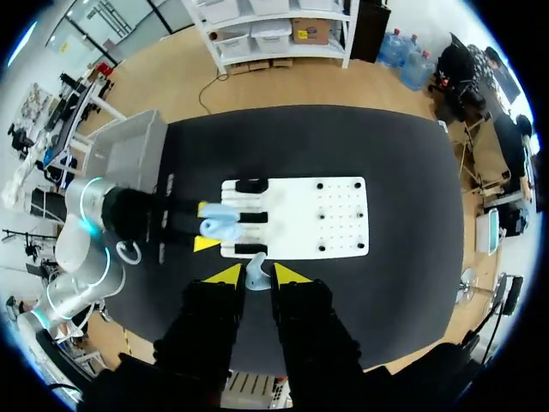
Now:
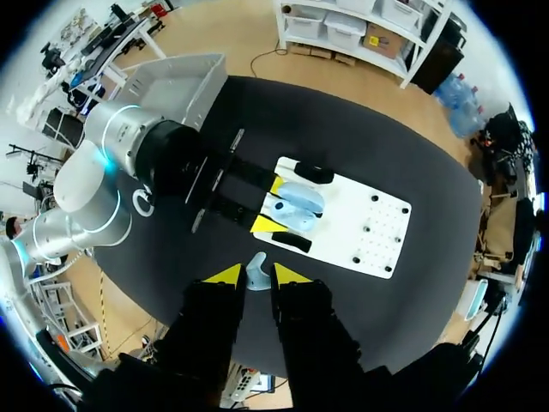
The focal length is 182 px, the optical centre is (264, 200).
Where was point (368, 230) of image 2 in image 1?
[323, 217]
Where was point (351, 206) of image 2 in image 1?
[298, 201]
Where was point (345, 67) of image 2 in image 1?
[285, 70]
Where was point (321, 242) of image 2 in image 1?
[281, 243]
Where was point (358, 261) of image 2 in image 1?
[324, 248]
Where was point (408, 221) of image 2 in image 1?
[366, 193]
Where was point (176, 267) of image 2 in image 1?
[173, 301]
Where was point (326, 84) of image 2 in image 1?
[271, 93]
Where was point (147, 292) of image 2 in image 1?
[158, 331]
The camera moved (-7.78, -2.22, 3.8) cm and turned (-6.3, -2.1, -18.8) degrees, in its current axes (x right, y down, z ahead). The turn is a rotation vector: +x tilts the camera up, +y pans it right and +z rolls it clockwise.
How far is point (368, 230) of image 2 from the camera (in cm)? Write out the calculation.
In image 1: (323, 217)
Lens distortion: too large to triangulate
Depth ≈ 28.7 cm
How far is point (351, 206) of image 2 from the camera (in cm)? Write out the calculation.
In image 1: (298, 201)
Lens distortion: too large to triangulate
Depth ≈ 30.6 cm
